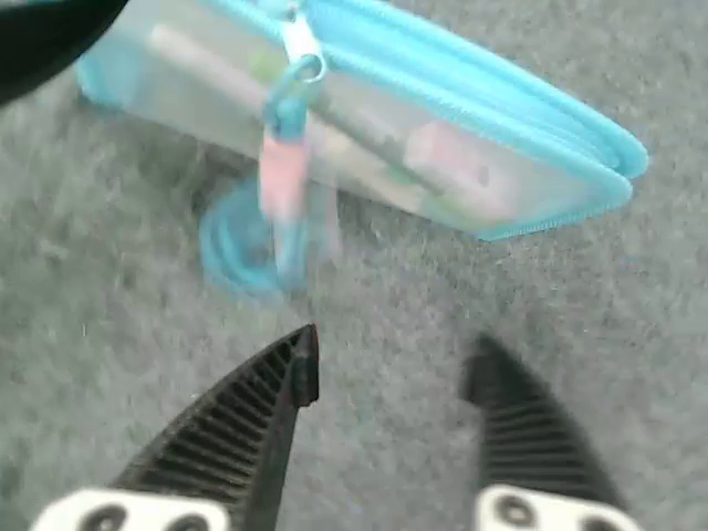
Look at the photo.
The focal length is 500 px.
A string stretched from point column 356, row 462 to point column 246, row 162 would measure 0.17m.
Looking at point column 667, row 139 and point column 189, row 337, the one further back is point column 667, row 139.
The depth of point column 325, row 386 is 0.26m.
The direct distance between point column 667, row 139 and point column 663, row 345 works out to 0.12m.
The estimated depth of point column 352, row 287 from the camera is 0.27m.
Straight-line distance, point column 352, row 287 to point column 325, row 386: 0.05m.
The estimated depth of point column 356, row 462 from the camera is 0.27m.
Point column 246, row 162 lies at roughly 0.25m from the camera.
